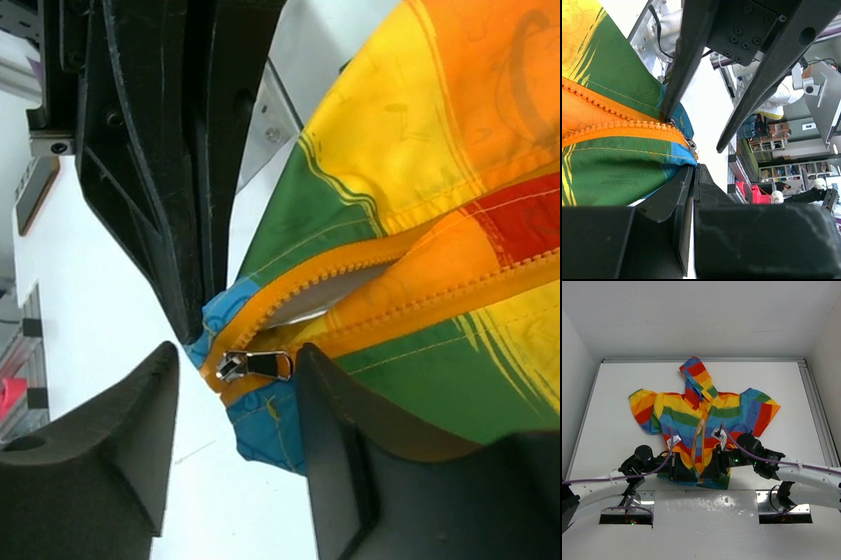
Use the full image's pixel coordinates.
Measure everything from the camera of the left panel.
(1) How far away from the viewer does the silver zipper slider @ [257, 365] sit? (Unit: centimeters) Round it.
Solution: About 14 centimetres
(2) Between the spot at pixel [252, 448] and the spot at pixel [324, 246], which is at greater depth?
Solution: The spot at pixel [324, 246]
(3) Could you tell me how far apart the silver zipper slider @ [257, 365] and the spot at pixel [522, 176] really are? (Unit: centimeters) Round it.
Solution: About 14 centimetres
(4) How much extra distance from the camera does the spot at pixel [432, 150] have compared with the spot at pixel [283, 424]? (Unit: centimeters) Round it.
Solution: About 5 centimetres
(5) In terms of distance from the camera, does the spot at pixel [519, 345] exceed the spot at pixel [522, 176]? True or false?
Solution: False
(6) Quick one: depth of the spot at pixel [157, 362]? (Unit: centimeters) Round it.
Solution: About 12 centimetres
